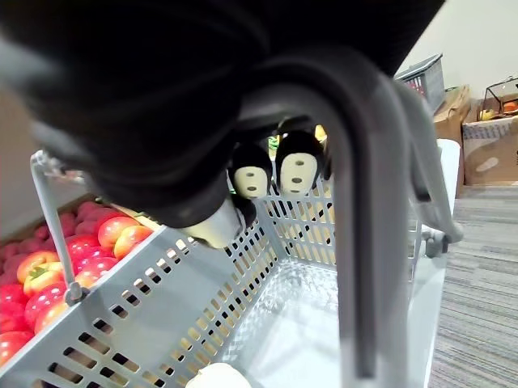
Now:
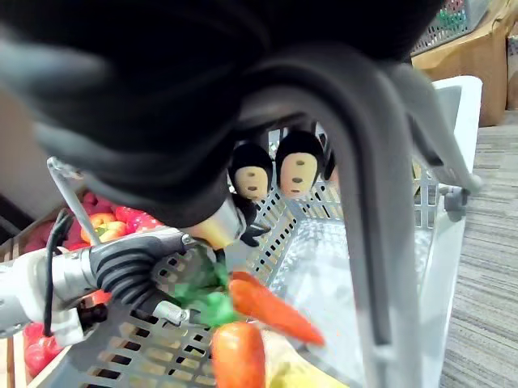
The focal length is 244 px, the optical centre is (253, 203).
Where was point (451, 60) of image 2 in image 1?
hidden
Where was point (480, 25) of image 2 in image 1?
[438, 111]
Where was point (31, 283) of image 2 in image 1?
out of view
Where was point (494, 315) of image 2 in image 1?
out of view
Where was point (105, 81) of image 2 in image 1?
on the gripper
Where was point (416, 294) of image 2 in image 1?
on the gripper
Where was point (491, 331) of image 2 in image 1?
out of view
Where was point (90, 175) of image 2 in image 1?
on the gripper
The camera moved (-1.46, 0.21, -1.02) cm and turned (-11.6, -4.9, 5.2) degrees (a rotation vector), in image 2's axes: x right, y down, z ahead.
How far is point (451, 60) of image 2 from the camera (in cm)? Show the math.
Match in image 1: hidden, so can't triangulate
Depth ~ 80.5 cm
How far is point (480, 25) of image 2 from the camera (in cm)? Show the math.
Match in image 1: (438, 111)
Lens distortion: too large to triangulate
Depth ~ 78.0 cm
